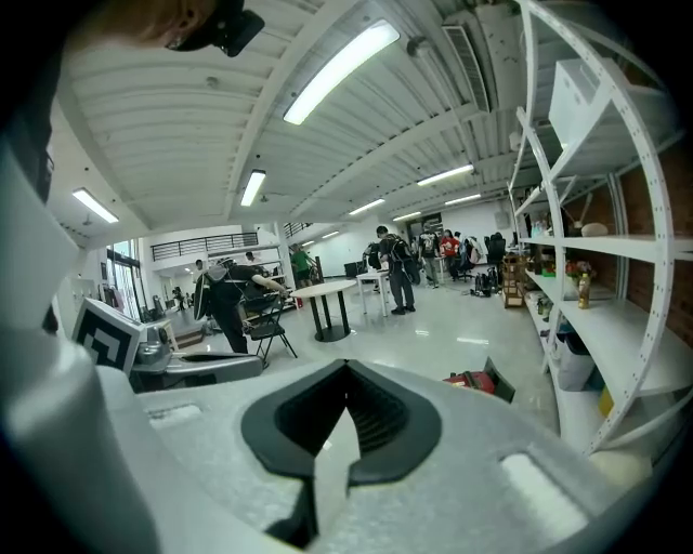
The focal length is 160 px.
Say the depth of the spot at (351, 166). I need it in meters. 2.69m
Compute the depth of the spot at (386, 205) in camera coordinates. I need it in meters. 4.84m
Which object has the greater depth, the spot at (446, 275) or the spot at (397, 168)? The spot at (446, 275)
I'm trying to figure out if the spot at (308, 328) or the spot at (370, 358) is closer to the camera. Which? The spot at (370, 358)
